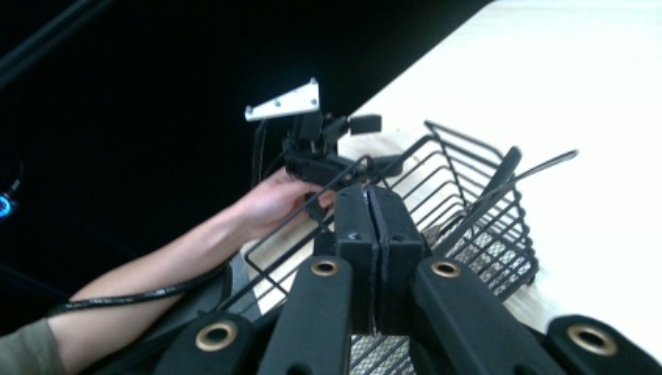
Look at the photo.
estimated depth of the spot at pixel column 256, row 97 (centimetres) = 110.8
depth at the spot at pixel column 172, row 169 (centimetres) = 110.8
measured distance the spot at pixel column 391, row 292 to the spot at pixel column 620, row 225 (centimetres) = 28.3
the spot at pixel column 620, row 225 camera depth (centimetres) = 26.4
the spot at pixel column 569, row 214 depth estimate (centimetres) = 29.0
